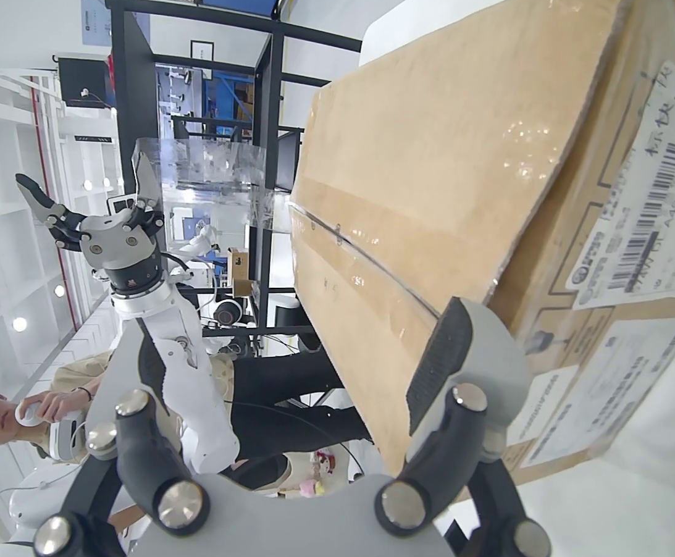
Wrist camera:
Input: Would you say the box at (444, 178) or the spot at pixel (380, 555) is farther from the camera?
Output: box at (444, 178)
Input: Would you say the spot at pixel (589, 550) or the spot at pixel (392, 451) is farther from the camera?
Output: spot at pixel (589, 550)
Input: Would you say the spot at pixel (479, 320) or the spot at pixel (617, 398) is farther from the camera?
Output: spot at pixel (617, 398)
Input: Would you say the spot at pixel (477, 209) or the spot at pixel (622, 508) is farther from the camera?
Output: spot at pixel (622, 508)
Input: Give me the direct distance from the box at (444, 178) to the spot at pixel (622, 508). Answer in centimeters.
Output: 26.5
